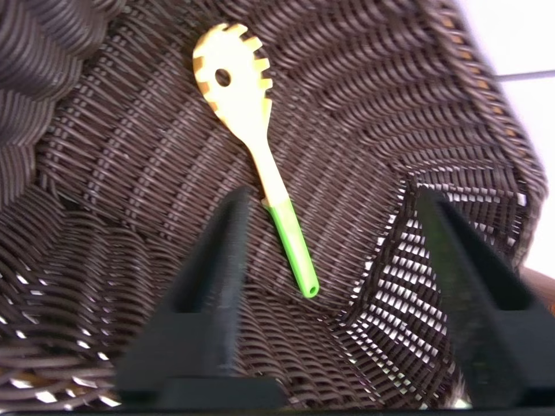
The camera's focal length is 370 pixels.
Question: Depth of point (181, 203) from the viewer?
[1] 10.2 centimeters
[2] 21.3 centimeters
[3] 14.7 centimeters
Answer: [2] 21.3 centimeters

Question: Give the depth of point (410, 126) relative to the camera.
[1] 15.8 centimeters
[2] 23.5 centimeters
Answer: [2] 23.5 centimeters

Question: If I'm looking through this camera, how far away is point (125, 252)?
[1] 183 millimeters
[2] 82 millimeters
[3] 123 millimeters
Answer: [1] 183 millimeters

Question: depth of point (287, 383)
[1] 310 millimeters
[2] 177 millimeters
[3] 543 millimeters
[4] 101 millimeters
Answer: [2] 177 millimeters

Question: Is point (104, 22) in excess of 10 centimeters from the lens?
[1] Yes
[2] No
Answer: [1] Yes

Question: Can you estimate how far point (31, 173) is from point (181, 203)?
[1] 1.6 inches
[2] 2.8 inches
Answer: [2] 2.8 inches

